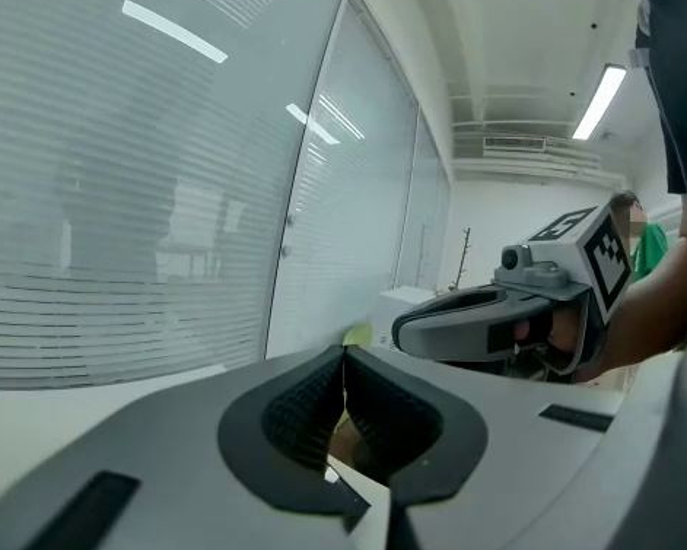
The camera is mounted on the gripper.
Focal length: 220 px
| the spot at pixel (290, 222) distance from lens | 64.7 cm. |
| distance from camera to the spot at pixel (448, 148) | 239.7 cm. |
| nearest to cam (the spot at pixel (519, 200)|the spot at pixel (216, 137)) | The spot at pixel (216, 137). |
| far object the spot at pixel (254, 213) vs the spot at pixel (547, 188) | The spot at pixel (547, 188). |
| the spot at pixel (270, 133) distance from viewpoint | 51.3 cm. |
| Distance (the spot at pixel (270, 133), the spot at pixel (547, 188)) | 376.8 cm. |
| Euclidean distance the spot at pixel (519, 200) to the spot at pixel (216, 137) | 366.9 cm. |
